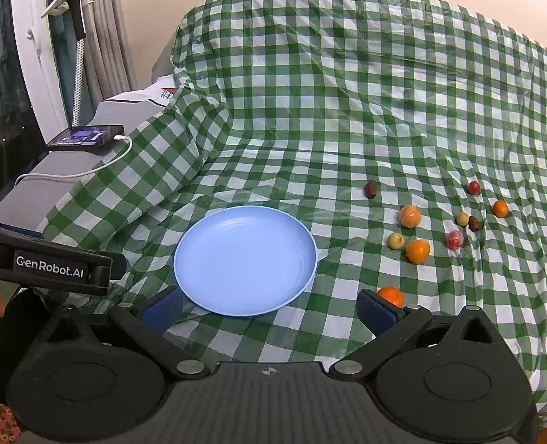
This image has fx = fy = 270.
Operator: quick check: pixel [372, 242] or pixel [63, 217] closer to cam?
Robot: Pixel [63, 217]
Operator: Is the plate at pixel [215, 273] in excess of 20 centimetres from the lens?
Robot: Yep
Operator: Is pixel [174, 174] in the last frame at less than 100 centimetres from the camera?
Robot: Yep
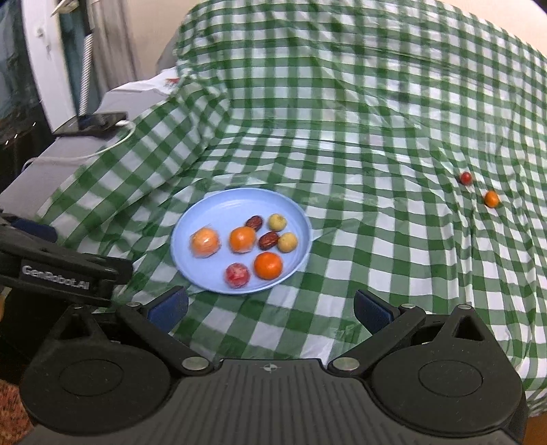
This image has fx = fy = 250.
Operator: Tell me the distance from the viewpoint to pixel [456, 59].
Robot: 43.8 centimetres
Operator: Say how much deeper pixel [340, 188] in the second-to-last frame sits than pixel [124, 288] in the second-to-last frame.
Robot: 18.7 centimetres
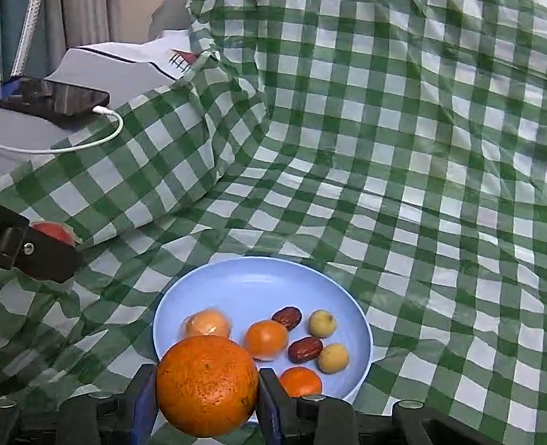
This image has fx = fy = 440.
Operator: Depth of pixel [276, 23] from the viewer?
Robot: 70.4 centimetres
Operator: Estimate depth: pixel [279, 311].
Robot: 41.6 centimetres
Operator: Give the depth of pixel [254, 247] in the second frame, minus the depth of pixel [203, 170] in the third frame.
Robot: -22.4 centimetres
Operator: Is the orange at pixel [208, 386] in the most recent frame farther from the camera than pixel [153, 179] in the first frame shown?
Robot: Nope
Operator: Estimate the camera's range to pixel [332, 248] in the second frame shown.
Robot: 36.4 centimetres
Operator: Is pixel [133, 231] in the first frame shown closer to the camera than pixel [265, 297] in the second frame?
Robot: Nope
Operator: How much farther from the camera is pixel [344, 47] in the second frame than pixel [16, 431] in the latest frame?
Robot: 45.4 centimetres
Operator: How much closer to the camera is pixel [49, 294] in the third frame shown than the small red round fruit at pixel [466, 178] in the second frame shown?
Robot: 9.7 centimetres
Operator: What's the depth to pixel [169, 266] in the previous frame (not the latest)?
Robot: 33.7 centimetres
